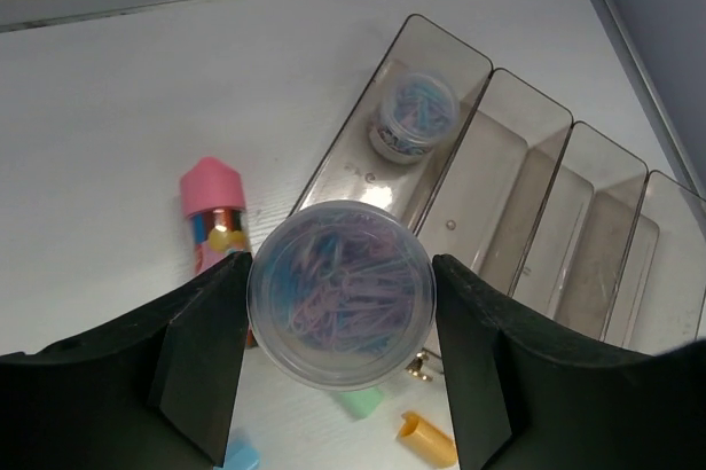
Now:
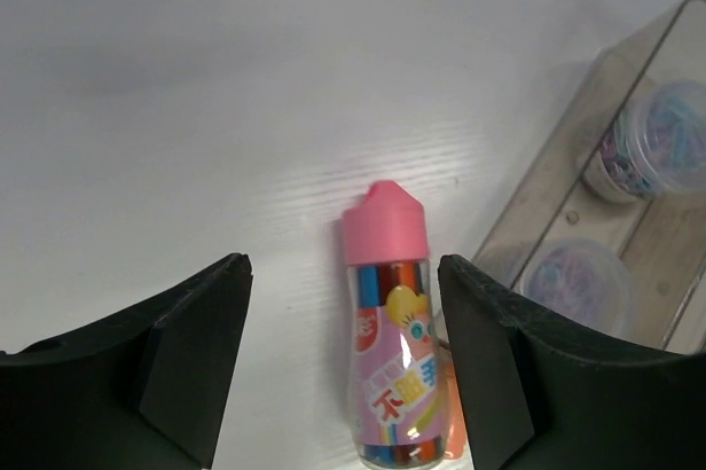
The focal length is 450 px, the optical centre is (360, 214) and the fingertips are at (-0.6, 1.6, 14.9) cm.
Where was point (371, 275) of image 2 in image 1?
[200, 221]
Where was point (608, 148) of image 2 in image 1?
[377, 122]
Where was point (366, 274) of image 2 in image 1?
[197, 221]
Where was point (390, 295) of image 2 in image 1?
[211, 232]
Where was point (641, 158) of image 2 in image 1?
[394, 125]
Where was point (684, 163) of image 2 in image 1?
[429, 124]
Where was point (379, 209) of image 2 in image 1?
[204, 175]
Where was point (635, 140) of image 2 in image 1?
[385, 113]
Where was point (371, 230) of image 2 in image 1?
[198, 190]
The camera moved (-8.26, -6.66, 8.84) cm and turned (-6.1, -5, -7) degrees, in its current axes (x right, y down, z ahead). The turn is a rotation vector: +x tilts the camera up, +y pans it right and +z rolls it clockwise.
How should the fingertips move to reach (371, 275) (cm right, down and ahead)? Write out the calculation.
In image 1: (200, 221)
Lens distortion: small
With the camera's turn undone = (200, 221) rotated by (6.1, 5, 7) degrees = (245, 157)
Shift in x = 245 - 371 = -126 px
Pixels from centre = 245 - 360 = -115 px
Depth = (focal length * move right - pixels from centre * move ahead) / shift = (450 * (-8.26) - (-115) * 8.84) / (-126) = (-3717 - (-1016.6)) / (-126) = -2700.4 / (-126) = 21.4 cm
Right of the camera = (x - centre x) * depth / focal length = (371 - 360) * 21.4 / 450 = 0.5 cm
Down from the camera = (y - centre y) * depth / focal length = (275 - 214) * 21.4 / 450 = 2.9 cm
Offset = (right, down, depth) - fingertips = (0.5, 2.9, 21.4) - (-0.6, 1.6, 14.9) = (1.1, 1.3, 6.5) cm
Between the fingers? no
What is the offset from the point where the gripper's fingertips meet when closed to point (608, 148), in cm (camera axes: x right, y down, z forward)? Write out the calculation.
In image 1: (377, 122)
Lens distortion: small
With the camera's turn undone = (377, 122) rotated by (6.1, 5, 7) degrees = (432, 75)
Shift in x = 432 - 608 = -176 px
Pixels from centre = 432 - 360 = 72 px
Depth = (focal length * move right - pixels from centre * move ahead) / shift = (450 * (-8.26) - 72 * 8.84) / (-176) = (-3717 - 636.48) / (-176) = -4353.48 / (-176) = 24.7 cm
Right of the camera = (x - centre x) * depth / focal length = (608 - 360) * 24.7 / 450 = 13.6 cm
Down from the camera = (y - centre y) * depth / focal length = (148 - 214) * 24.7 / 450 = -3.6 cm
Offset = (right, down, depth) - fingertips = (13.6, -3.6, 24.7) - (-0.6, 1.6, 14.9) = (14.2, -5.2, 9.8) cm
Between the fingers? no
